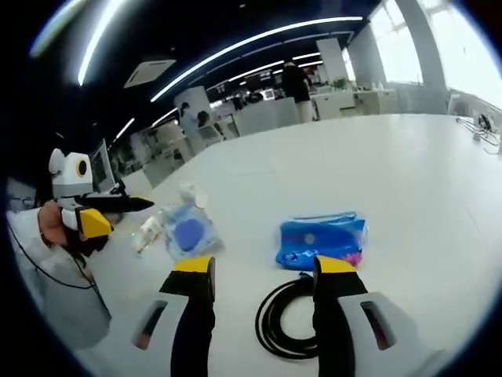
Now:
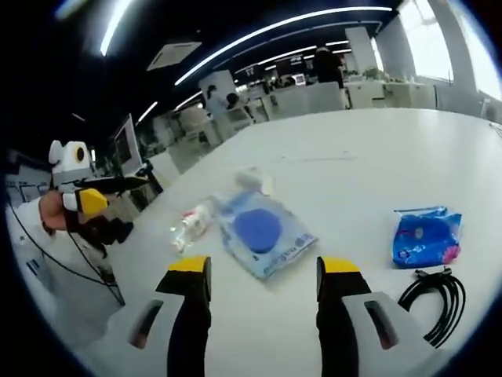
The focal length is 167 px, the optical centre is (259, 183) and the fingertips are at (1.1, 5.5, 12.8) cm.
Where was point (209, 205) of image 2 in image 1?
[159, 216]
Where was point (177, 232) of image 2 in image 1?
[136, 238]
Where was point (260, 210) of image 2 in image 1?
[193, 220]
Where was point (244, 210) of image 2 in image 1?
[182, 220]
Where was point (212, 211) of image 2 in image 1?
[161, 221]
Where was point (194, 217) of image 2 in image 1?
[147, 226]
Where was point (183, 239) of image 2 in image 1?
[141, 243]
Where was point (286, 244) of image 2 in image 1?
[201, 244]
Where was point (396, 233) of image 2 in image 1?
[282, 238]
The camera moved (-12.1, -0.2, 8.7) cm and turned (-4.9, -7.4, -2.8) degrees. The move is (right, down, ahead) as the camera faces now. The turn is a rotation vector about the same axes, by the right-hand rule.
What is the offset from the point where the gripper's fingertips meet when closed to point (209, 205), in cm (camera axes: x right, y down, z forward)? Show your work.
Match in image 1: (159, 216)
Lens distortion: too large to triangulate
Depth by eye: about 36.0 cm
Right of the camera: about -11.4 cm
Down from the camera: about 4.9 cm
From the fingertips = (right, down, depth) - fingertips = (-11.4, 4.9, 36.0) - (1.1, 5.5, 12.8) = (-12.5, -0.6, 23.2) cm
Between the fingers? no
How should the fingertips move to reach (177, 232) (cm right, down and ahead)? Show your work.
Match in image 1: (136, 238)
Lens distortion: too large to triangulate
Depth by eye: about 29.6 cm
Right of the camera: about -16.6 cm
Down from the camera: about 9.9 cm
From the fingertips = (right, down, depth) - fingertips = (-16.6, 9.9, 29.6) - (1.1, 5.5, 12.8) = (-17.7, 4.4, 16.8) cm
Between the fingers? no
